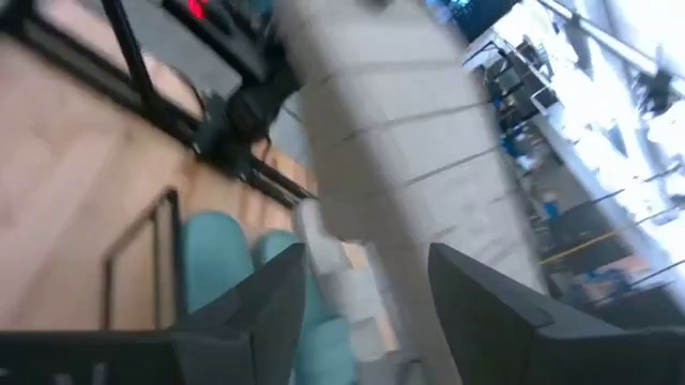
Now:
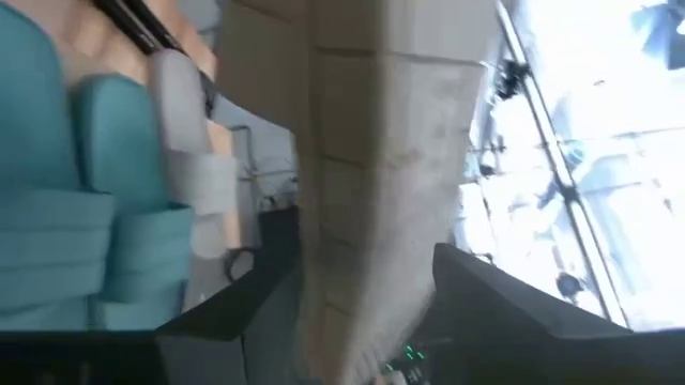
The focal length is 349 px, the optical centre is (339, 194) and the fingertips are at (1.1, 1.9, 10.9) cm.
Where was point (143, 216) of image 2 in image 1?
[310, 329]
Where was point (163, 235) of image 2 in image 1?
[327, 343]
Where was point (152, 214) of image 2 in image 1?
[315, 327]
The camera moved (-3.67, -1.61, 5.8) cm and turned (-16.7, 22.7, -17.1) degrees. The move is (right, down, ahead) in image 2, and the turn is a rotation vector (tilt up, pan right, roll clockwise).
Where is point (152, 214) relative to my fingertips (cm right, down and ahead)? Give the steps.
In image 1: (315, 327)
Lens distortion: small, but the parallax is too slight for a reliable depth
Depth ≈ 28.9 cm
Right of the camera = (x − centre x) × depth ÷ focal length = (152 − 339) × 28.9 ÷ 349 = -15.5 cm
Down from the camera = (y − centre y) × depth ÷ focal length = (214 − 194) × 28.9 ÷ 349 = 1.7 cm
Offset = (right, down, depth) − fingertips = (-15.5, 1.7, 28.9) − (1.1, 1.9, 10.9) = (-16.6, -0.2, 18.0) cm
Would the fingertips close on that exact spot? no
